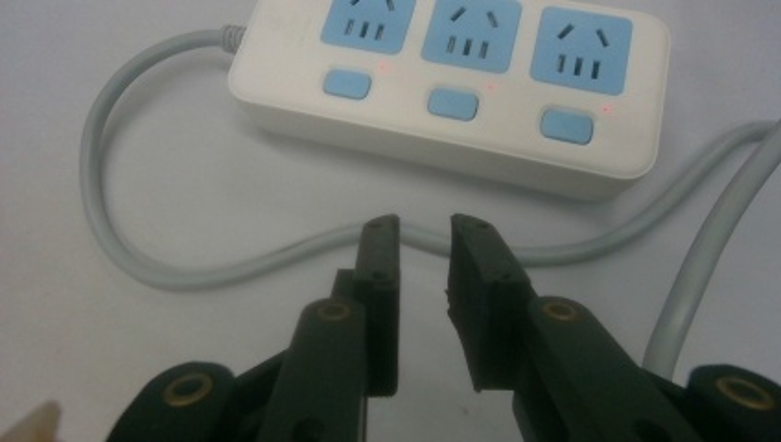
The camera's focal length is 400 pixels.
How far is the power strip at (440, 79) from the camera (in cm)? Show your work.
Real size ≈ 16.4 cm
Opposite edges: (240, 48), (660, 113)
Size in the image = √((660 - 240)² + (113 - 48)²) = 425 px
Distance from the camera = focal length · real size / size in the image = 400 · 16.4 / 425 = 15.4 cm
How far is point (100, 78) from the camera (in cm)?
20.0
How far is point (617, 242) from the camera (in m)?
0.159
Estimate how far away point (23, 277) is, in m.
0.178
